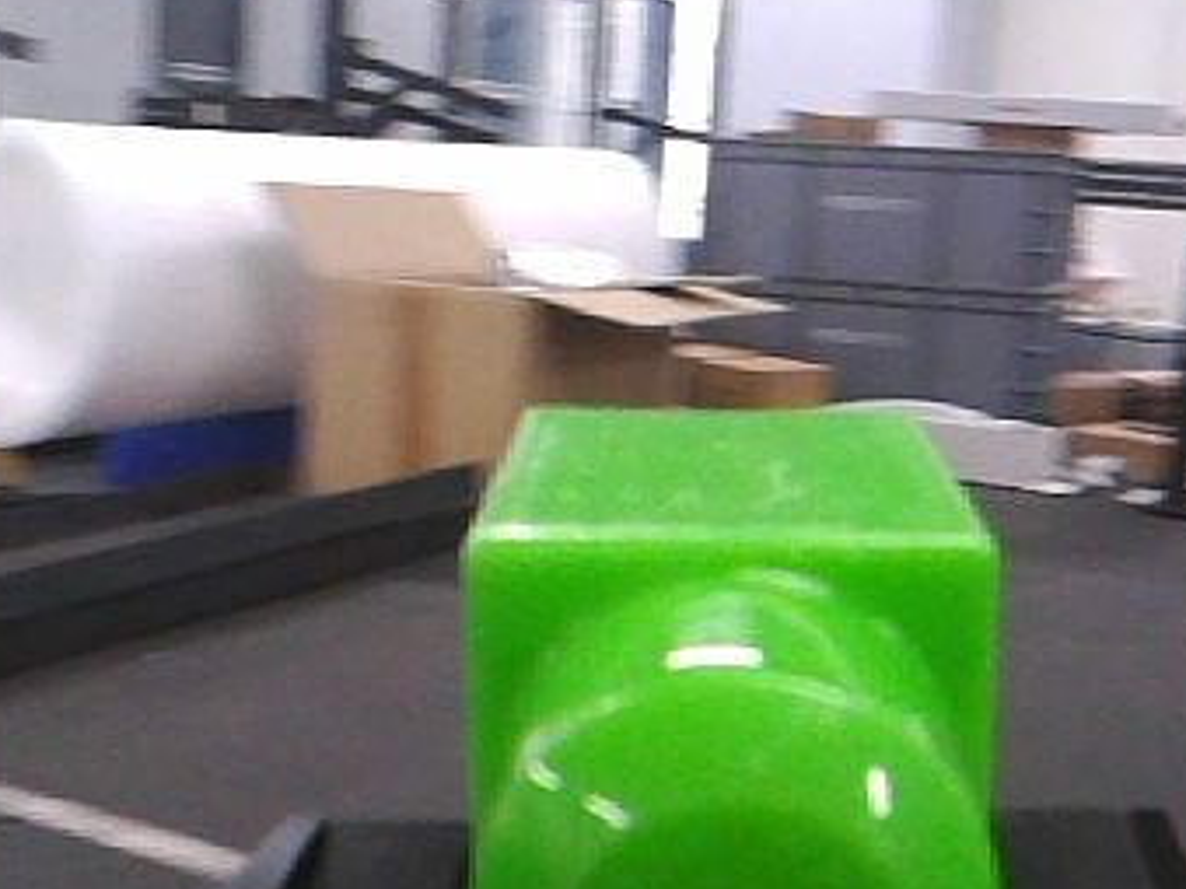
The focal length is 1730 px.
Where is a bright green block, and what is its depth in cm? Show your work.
Position in the image: (729, 607)
Edges: (473, 882), (994, 876)
Size in pixels = √((994 − 473)² + (882 − 876)²) = 521 px
Physical size ≈ 2.9 cm
Depth = focal length × physical size ÷ size in pixels = 1730 × 2.9 ÷ 521 = 9.6 cm
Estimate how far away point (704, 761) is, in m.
0.091
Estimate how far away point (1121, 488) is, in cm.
226.8
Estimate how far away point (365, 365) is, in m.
1.805
